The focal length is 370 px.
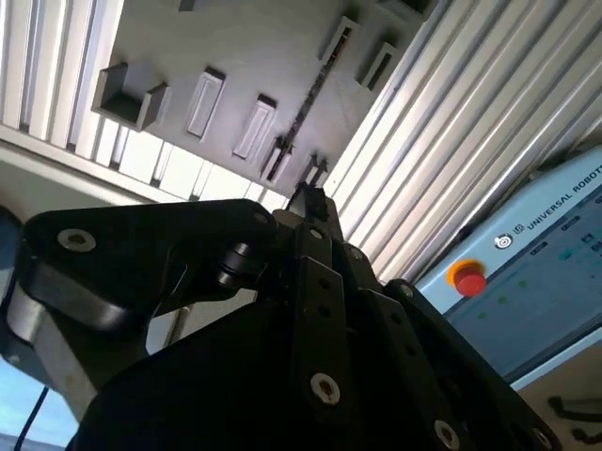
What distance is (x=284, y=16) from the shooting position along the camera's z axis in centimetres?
28.1

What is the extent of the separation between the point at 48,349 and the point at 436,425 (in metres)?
0.071

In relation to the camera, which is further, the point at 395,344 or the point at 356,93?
the point at 356,93

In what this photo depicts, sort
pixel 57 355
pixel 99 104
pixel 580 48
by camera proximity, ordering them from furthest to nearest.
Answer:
pixel 580 48 → pixel 99 104 → pixel 57 355

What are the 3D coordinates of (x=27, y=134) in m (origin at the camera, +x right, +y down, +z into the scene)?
(-0.246, -0.081, 0.333)

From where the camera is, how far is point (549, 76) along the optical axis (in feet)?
1.020

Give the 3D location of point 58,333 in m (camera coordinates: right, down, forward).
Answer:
(-0.042, 0.019, 0.065)

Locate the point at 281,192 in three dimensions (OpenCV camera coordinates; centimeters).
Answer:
(-1.7, -3.1, 35.5)

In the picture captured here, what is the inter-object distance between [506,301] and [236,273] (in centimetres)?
38.8

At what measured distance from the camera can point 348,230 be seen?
1.277 ft

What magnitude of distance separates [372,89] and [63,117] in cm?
27.0

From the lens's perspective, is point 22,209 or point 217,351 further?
point 22,209

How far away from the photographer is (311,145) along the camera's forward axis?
33.2 centimetres

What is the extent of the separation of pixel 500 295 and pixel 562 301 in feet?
0.240

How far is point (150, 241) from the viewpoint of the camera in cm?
8.1

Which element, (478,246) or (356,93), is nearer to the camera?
(356,93)

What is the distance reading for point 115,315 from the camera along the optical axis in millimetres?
65

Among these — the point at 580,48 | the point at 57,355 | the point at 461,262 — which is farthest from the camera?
the point at 461,262

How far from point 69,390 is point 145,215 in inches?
1.55

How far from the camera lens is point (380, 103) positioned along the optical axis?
0.322 metres

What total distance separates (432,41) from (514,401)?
0.949 feet

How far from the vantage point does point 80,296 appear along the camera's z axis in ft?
0.213

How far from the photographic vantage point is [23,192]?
14.32 inches
